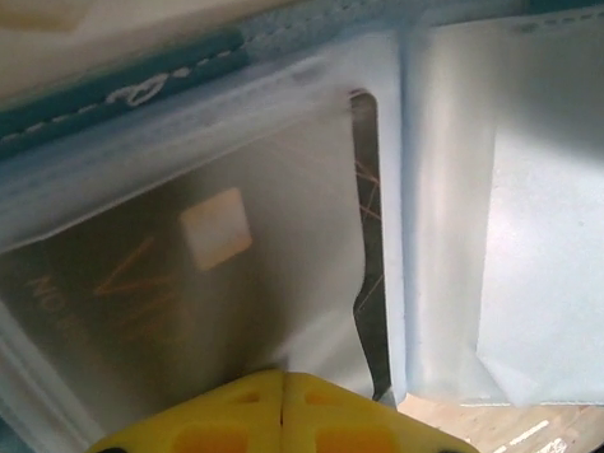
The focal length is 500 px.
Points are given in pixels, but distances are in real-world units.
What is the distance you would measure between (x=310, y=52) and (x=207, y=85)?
0.015 meters

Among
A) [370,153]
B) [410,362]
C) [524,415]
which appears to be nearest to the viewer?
[370,153]

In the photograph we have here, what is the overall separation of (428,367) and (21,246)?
8.9 cm

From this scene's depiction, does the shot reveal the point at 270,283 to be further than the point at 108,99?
Yes

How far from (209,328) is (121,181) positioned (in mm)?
29

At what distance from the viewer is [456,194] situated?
0.088 meters

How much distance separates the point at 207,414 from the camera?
0.074 metres

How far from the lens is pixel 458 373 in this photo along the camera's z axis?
0.119 m

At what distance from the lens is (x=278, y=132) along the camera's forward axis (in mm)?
68

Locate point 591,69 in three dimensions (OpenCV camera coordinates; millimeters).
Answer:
(46, -25, 81)

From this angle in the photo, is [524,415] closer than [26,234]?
No

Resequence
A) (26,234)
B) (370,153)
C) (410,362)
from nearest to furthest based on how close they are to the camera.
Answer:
(26,234)
(370,153)
(410,362)

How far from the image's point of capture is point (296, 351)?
0.298 ft

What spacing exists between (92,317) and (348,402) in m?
0.041

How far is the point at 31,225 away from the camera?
5.9 centimetres

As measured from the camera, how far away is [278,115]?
0.067 m

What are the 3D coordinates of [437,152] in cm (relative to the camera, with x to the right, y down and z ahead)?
(2.2, -1.2, 8.3)

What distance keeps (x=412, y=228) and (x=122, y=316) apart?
2.03 inches

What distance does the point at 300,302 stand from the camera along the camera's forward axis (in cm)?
8.5

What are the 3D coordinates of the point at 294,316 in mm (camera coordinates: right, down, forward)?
(-1, 15, 86)

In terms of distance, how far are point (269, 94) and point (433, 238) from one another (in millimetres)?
44

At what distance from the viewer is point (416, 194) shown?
8.7 centimetres

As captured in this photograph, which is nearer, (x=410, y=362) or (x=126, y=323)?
(x=126, y=323)
